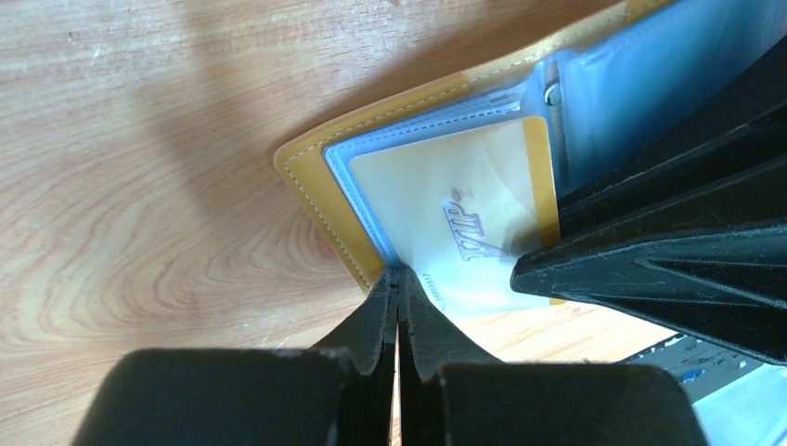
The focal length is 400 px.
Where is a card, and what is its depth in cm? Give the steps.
Position in the image: (458, 188)
Endpoints: (392, 244), (556, 206)
Apparent size = √((556 − 392)² + (244 − 206)²) = 168 px
Real size ≈ 5.2 cm
Depth = focal length × real size / apparent size = 400 × 5.2 / 168 = 12.4 cm
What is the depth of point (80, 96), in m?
0.091
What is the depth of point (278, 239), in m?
0.129
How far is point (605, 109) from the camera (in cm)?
11.7
